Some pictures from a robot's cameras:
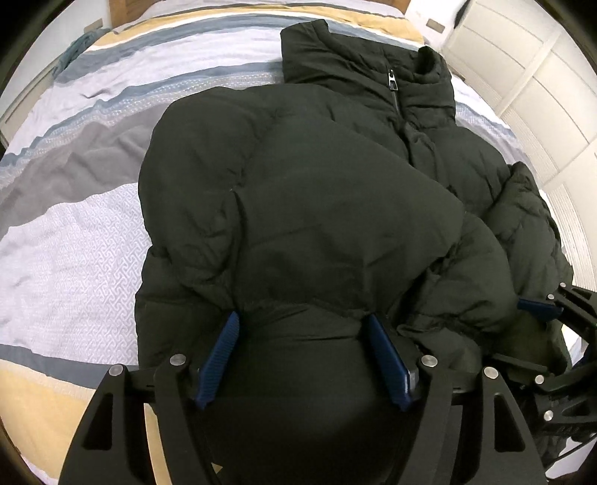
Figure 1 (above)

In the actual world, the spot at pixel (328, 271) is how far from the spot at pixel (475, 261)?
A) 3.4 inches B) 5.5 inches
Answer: A
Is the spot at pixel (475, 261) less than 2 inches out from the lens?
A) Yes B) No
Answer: B
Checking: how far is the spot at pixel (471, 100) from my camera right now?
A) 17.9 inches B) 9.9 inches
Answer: A
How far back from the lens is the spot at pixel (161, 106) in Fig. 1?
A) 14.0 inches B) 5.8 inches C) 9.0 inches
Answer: C
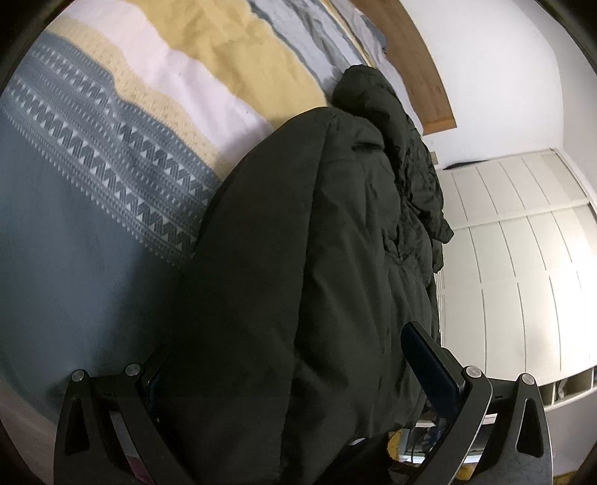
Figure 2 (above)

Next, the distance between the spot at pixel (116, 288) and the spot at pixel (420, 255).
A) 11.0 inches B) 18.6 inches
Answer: A
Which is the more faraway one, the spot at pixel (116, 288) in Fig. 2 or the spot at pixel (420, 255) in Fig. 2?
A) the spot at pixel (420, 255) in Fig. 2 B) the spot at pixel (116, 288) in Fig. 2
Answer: A
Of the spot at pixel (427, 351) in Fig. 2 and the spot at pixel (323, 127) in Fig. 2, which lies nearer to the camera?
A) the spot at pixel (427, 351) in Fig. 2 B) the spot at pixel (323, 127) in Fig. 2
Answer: A
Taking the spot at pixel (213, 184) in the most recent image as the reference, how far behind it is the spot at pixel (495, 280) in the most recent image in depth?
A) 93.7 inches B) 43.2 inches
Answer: B
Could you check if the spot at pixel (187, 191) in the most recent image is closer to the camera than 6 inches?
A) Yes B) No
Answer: A
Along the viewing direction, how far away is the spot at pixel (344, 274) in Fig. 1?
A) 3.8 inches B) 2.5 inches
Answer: A
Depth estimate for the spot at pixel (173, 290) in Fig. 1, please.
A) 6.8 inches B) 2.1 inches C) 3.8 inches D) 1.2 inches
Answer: C
